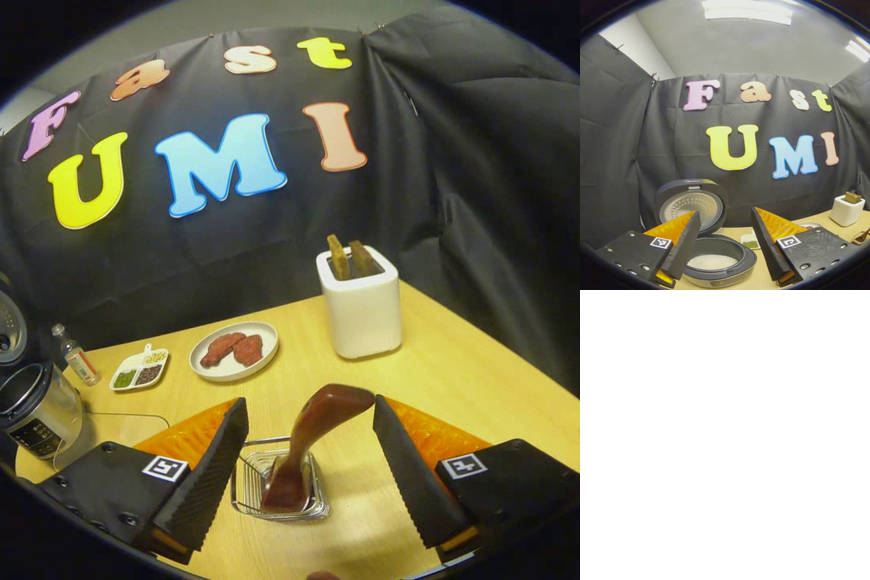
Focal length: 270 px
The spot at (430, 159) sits 72.8 centimeters from the camera.
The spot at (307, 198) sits 77.7 centimeters from the camera.
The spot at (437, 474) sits 5.5 centimeters from the camera.
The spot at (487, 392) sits 25.4 centimeters from the camera.
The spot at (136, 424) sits 35.8 centimeters from the camera.
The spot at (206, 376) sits 45.4 centimeters from the camera.
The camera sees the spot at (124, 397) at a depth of 44.9 centimeters.
